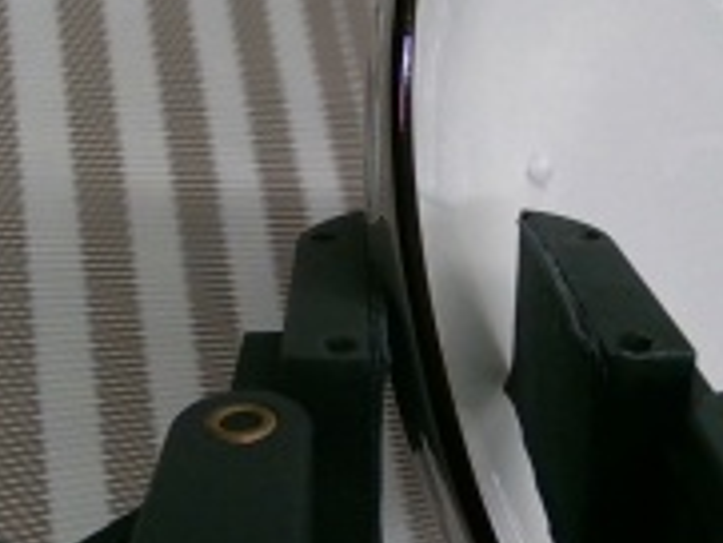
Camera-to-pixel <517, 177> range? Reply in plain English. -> Roughly 5.4 in from the viewpoint.
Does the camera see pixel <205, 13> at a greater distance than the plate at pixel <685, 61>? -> yes
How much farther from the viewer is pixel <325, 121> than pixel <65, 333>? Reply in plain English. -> 1.9 in behind.
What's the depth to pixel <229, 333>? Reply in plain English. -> I'd say 7.8 in.
